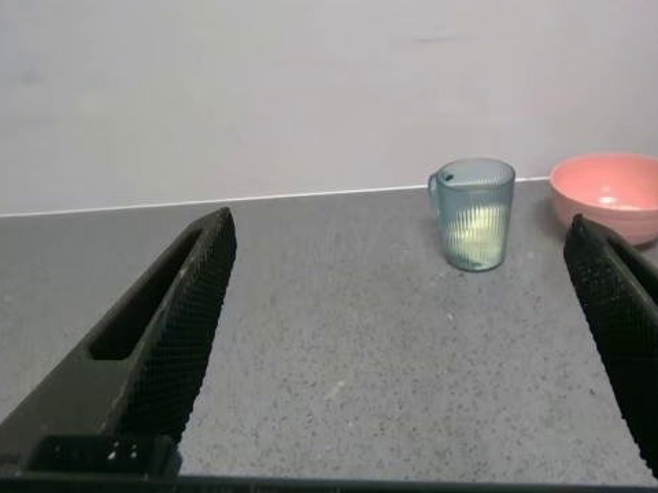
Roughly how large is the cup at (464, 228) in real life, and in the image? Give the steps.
Actual size ≈ 12.8 cm
Edges: (460, 268), (474, 158)
Apparent size = √((474 − 460)² + (268 − 158)²) = 111 px
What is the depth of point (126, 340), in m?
0.083
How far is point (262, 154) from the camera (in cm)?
73.0
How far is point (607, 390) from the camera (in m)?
0.357
